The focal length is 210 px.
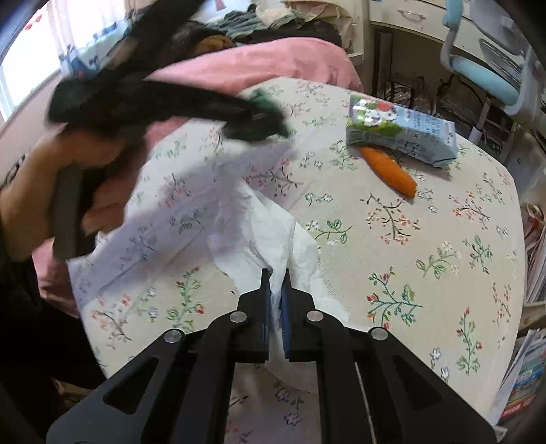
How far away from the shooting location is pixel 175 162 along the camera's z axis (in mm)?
234

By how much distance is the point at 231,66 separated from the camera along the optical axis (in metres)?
0.35

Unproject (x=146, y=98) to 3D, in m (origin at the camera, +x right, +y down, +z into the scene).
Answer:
(-0.054, -0.053, 0.067)

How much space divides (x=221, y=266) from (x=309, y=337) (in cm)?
9.4

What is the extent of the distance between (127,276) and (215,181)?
0.12 m

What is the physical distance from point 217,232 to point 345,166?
5.29 inches

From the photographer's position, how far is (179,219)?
180mm

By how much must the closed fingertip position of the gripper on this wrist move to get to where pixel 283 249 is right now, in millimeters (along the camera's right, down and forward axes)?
(6, -19, 1)

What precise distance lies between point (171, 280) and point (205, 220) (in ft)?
0.19

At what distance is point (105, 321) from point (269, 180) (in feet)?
0.66

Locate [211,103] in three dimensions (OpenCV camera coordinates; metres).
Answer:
(-0.029, -0.058, 0.089)

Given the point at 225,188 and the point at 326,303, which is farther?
the point at 225,188

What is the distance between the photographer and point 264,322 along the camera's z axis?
3.06 inches

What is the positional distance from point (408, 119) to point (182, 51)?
890mm

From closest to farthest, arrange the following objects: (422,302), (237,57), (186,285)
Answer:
(422,302)
(186,285)
(237,57)

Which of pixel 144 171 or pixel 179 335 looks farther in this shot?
pixel 144 171

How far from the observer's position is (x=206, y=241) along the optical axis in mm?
162

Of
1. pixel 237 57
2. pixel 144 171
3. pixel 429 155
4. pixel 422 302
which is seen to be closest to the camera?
pixel 422 302

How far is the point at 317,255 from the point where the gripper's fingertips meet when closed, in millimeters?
36

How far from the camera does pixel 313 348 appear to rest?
0.06 meters

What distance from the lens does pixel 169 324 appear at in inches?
4.88

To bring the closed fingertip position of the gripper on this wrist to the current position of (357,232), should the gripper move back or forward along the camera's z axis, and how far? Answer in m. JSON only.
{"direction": "forward", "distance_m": 0.021}

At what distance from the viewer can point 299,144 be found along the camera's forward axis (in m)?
0.22

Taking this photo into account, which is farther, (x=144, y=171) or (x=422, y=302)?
(x=144, y=171)

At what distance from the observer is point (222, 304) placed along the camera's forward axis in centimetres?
13.1

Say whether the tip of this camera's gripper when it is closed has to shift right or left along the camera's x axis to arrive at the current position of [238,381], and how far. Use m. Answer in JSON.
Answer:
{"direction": "left", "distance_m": 0.021}

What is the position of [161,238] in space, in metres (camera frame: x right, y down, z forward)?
(-0.099, 0.015, 0.169)
